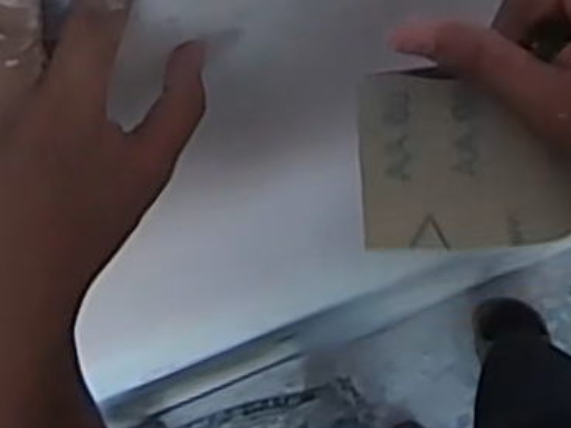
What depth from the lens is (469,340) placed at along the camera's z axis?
5.119 feet

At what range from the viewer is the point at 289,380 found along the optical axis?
62.63 inches

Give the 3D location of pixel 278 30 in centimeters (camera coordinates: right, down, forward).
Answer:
(-0.3, -8.1, 43.3)

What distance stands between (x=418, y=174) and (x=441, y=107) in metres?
0.03

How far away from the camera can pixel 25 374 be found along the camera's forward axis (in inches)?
16.00

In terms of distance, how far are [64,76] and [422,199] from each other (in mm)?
132

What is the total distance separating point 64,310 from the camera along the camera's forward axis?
40.0 cm

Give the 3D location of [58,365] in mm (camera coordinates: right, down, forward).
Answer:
(-86, 57, 410)

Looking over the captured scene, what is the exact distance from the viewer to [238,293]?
46.33 inches

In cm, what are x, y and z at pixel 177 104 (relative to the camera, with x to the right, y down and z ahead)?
(-4.2, -4.5, 40.6)

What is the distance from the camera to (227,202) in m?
1.17

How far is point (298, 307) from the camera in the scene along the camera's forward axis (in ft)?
3.91

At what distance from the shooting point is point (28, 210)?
1.247 feet

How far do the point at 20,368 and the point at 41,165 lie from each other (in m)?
0.08

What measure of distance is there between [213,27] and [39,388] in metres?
0.16

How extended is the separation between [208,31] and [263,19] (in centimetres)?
2.4

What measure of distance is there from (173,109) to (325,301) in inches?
31.64

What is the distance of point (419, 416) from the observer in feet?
5.16
